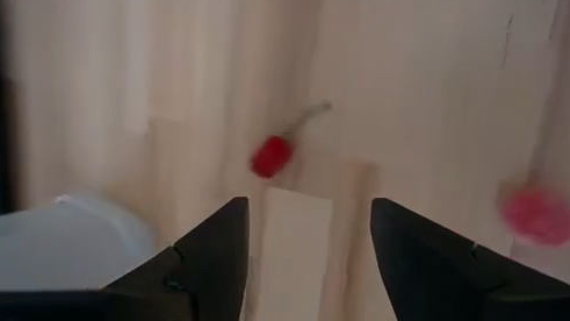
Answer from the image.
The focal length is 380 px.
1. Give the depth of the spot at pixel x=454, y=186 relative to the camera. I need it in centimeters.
19.6
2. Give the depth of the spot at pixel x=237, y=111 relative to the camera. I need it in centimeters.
23.7
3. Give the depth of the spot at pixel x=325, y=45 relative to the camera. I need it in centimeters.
20.8
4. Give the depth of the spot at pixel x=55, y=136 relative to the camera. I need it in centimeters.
30.6
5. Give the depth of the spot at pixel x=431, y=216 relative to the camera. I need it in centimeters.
20.4
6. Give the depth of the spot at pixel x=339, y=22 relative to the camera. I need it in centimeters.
20.3
